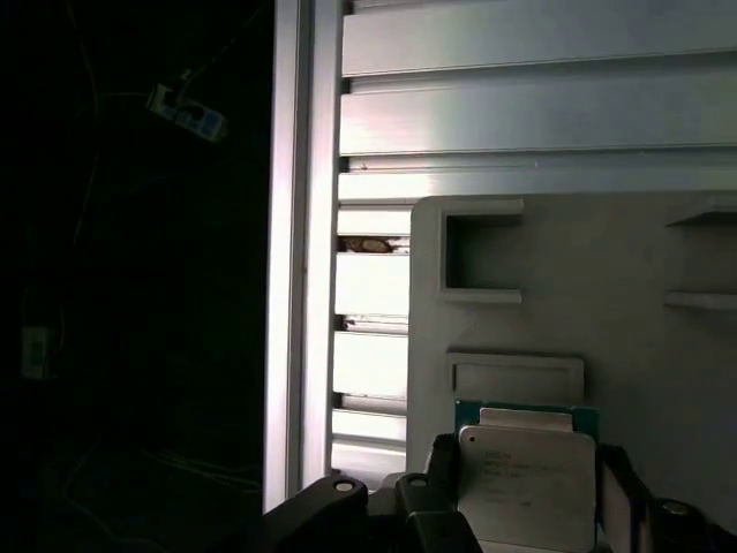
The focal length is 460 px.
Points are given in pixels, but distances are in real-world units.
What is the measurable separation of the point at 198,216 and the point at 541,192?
3.520 feet

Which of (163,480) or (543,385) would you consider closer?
(543,385)

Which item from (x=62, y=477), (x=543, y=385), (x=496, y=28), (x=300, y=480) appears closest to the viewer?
(x=543, y=385)

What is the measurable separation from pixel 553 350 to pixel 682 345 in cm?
5.1

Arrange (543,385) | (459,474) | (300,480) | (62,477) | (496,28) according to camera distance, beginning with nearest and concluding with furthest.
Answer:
(459,474)
(543,385)
(496,28)
(300,480)
(62,477)

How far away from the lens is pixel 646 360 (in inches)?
7.57

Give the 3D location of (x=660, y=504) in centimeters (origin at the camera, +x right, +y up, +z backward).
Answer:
(7.5, -5.8, -11.5)

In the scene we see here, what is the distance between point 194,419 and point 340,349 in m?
1.074

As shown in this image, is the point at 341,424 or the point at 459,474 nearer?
the point at 459,474

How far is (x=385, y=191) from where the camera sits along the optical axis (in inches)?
8.88

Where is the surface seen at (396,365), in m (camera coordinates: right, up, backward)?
(0.013, -0.044, -0.224)

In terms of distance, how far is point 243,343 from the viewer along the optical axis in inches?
44.14

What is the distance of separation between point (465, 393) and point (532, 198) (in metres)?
0.092

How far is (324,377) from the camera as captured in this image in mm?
232

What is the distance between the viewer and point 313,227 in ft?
0.768

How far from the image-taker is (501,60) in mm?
213

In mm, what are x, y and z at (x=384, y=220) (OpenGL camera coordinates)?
(8, 27, -226)

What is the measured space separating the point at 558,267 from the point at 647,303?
0.039 m

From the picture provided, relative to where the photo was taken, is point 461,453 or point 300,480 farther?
point 300,480

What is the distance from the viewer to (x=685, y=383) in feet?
0.620

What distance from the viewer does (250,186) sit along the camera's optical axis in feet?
3.661

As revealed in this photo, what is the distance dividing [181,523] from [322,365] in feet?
3.967

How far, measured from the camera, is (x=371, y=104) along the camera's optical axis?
0.227 metres
